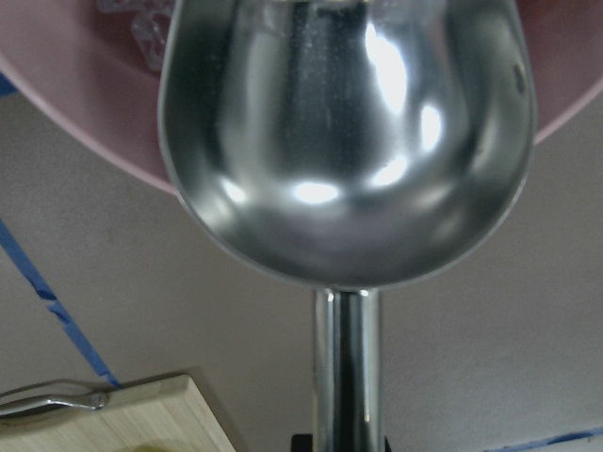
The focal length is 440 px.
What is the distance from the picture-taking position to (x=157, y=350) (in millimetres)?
307

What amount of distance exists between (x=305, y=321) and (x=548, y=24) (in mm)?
220

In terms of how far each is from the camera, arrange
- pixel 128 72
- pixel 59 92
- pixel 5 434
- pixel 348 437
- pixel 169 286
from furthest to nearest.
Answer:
pixel 5 434
pixel 169 286
pixel 128 72
pixel 59 92
pixel 348 437

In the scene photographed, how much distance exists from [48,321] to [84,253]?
65mm

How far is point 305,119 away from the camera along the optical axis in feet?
0.355

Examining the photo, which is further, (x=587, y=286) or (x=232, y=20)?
(x=587, y=286)

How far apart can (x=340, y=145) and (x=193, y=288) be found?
19.9cm

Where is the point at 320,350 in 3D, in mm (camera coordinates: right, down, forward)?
(5, 33, 113)

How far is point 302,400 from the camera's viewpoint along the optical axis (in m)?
0.342

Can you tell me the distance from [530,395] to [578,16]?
31.4 centimetres

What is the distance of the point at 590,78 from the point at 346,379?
4.49 inches

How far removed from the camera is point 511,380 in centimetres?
34.3

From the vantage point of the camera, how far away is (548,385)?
0.349 m

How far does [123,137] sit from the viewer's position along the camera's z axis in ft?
0.457

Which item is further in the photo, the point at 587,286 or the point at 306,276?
the point at 587,286

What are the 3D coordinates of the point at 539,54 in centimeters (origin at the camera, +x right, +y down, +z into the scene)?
(7.9, -5.7, 14.6)

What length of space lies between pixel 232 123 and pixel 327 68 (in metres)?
0.028

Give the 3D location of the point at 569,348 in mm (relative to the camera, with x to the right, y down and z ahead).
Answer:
(201, 94, 328)

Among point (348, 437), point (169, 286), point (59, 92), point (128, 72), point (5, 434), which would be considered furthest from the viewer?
point (5, 434)

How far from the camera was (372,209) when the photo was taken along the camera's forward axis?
0.110 metres

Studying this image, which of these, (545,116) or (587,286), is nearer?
(545,116)

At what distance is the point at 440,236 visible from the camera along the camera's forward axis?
115 mm

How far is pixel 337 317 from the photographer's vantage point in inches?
4.35
